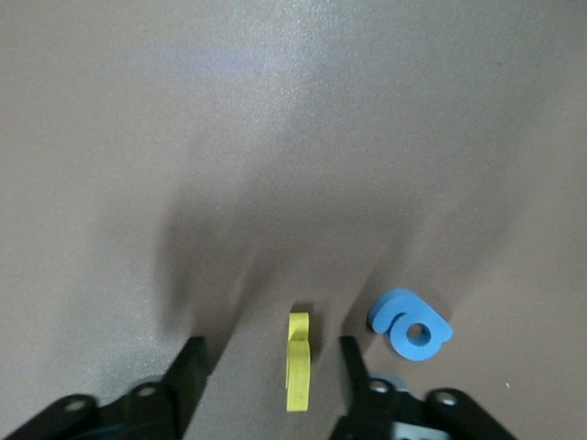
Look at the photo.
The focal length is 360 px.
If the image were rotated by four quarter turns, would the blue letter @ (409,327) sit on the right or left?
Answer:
Right.
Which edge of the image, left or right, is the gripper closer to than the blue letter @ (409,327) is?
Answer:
Left.
